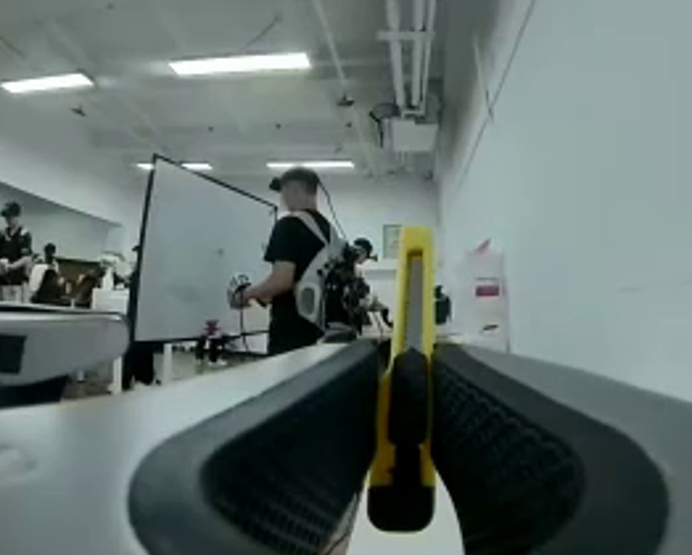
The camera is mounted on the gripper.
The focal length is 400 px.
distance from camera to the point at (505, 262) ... 206cm.
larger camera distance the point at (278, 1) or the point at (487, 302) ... The point at (278, 1).
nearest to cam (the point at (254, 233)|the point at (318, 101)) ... The point at (254, 233).
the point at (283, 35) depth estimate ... 331cm.
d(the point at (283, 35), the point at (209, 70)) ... 94cm.
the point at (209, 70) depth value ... 285cm.
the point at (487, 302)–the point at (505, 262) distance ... 24cm.
